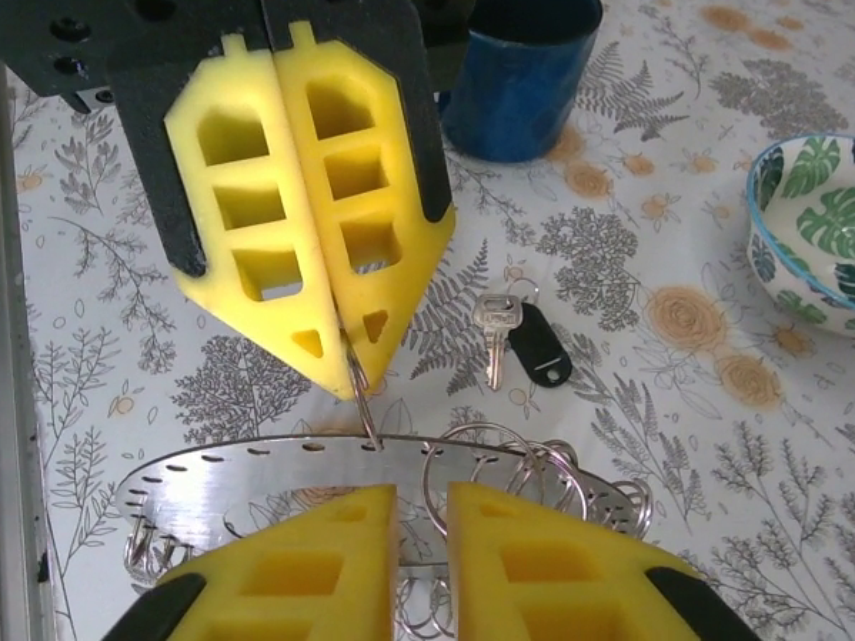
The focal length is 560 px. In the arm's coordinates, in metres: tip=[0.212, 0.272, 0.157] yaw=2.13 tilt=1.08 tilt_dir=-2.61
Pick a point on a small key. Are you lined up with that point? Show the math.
Small key: pixel (500, 311)
Going straight down, the gripper lands at: (402, 619)
Offset right in the picture ~ 0.050 m
Offset up in the picture ~ 0.137 m
Picture right, in the arm's axes = (cos(yaw), sin(yaw)) = (cos(2.13), sin(2.13)) = (-0.531, 0.848)
Picture up, in the arm's axes = (-sin(yaw), cos(yaw)) = (-0.848, -0.531)
Move = offset right * picture right + offset up * picture up = 0.050 * (-0.531, 0.848) + 0.137 * (-0.848, -0.531) = (-0.143, -0.030) m
New position = tip + move = (0.212, 0.272) + (-0.143, -0.030) = (0.069, 0.242) m
Length of the move = sqrt((-0.143)**2 + (-0.030)**2) = 0.146 m
Lined up (within 0.02 m)? 0.146 >= 0.02, so no
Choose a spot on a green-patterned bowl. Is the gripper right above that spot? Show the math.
Green-patterned bowl: pixel (810, 180)
Going straight down, the gripper lands at: (402, 619)
Offset right in the picture ~ 0.224 m
Offset up in the picture ~ 0.204 m
Picture right, in the arm's axes = (cos(yaw), sin(yaw)) = (cos(2.13), sin(2.13)) = (-0.531, 0.848)
Picture up, in the arm's axes = (-sin(yaw), cos(yaw)) = (-0.848, -0.531)
Move = offset right * picture right + offset up * picture up = 0.224 * (-0.531, 0.848) + 0.204 * (-0.848, -0.531) = (-0.292, 0.082) m
New position = tip + move = (0.212, 0.272) + (-0.292, 0.082) = (-0.080, 0.354) m
Length of the move = sqrt((-0.292)**2 + 0.082**2) = 0.303 m
Lined up (within 0.02 m)? 0.303 >= 0.02, so no
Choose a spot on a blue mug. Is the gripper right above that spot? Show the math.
Blue mug: pixel (534, 20)
Going straight down, the gripper lands at: (402, 619)
Offset right in the picture ~ 0.080 m
Offset up in the picture ~ 0.314 m
Picture right, in the arm's axes = (cos(yaw), sin(yaw)) = (cos(2.13), sin(2.13)) = (-0.531, 0.848)
Picture up, in the arm's axes = (-sin(yaw), cos(yaw)) = (-0.848, -0.531)
Move = offset right * picture right + offset up * picture up = 0.080 * (-0.531, 0.848) + 0.314 * (-0.848, -0.531) = (-0.309, -0.099) m
New position = tip + move = (0.212, 0.272) + (-0.309, -0.099) = (-0.097, 0.173) m
Length of the move = sqrt((-0.309)**2 + (-0.099)**2) = 0.324 m
Lined up (within 0.02 m)? 0.324 >= 0.02, so no
